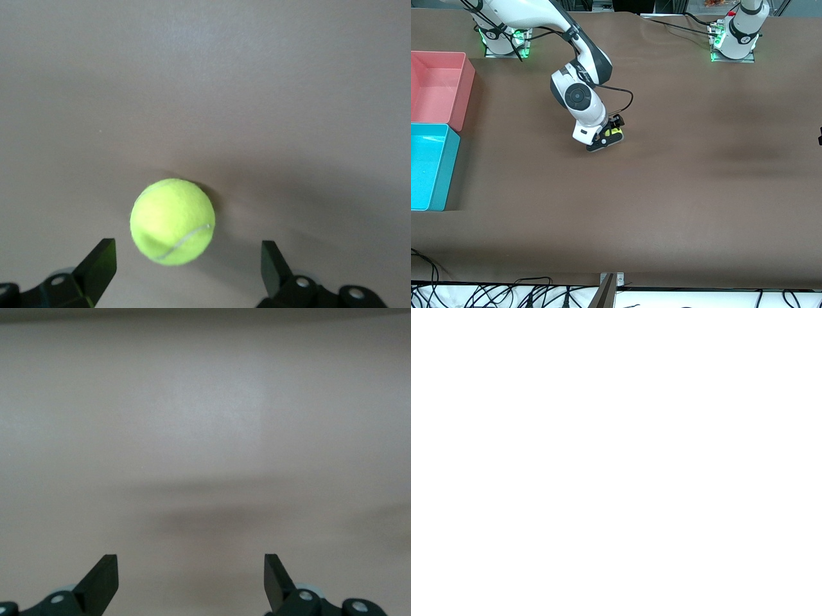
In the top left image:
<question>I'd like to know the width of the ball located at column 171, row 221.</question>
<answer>5.9 cm.</answer>
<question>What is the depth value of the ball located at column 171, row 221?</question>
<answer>15.5 cm.</answer>
